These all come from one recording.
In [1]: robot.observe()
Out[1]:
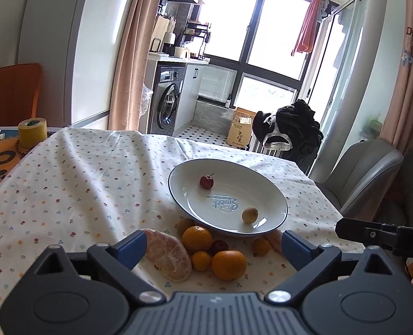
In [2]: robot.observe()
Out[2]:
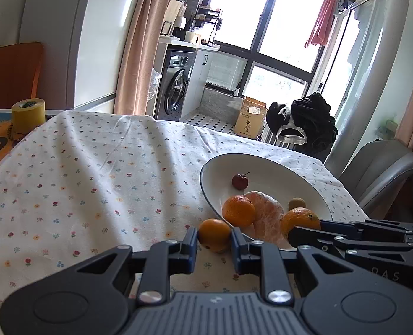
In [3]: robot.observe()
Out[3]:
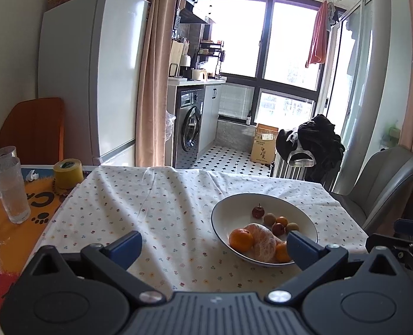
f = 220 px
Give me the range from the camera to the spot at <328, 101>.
Looking through the camera, the spot at <328, 101> is about 206.5 centimetres away.
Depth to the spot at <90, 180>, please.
The spot at <90, 180> is at a depth of 50.9 centimetres.
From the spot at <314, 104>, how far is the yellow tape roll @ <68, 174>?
The distance separating the spot at <314, 104> and the yellow tape roll @ <68, 174> is roughly 291.1 centimetres.
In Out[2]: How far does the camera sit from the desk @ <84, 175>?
The desk @ <84, 175> has a depth from the camera of 26.8 centimetres.
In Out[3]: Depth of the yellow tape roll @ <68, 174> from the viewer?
The distance from the camera to the yellow tape roll @ <68, 174> is 47.6 centimetres.
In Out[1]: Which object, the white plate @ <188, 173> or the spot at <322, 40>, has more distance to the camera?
Between the white plate @ <188, 173> and the spot at <322, 40>, the one lying at greater depth is the spot at <322, 40>.
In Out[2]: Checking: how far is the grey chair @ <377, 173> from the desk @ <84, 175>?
The vector from the grey chair @ <377, 173> to the desk @ <84, 175> has a length of 128.5 centimetres.
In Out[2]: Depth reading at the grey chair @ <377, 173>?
The grey chair @ <377, 173> is at a depth of 93.4 centimetres.
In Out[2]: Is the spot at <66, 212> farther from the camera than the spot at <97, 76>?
no
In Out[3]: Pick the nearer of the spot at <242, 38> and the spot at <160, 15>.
Comparing how far the spot at <242, 38> and the spot at <160, 15> are from the camera, the nearer is the spot at <160, 15>.
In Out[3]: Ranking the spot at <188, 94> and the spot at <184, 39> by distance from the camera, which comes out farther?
Ranking the spot at <188, 94> and the spot at <184, 39> by depth, the farther comes out as the spot at <184, 39>.
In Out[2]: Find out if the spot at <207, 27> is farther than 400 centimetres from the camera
no
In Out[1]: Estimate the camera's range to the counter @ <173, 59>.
Seen from the camera, the counter @ <173, 59> lies at a depth of 169.7 centimetres.
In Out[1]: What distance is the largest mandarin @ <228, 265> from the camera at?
The largest mandarin @ <228, 265> sits 24.0 centimetres from the camera.
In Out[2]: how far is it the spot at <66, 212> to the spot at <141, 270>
The 3D distance between the spot at <66, 212> and the spot at <141, 270> comes to 19.4 centimetres.
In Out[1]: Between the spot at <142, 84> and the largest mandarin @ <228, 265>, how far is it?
The Euclidean distance from the largest mandarin @ <228, 265> to the spot at <142, 84> measures 132.5 centimetres.
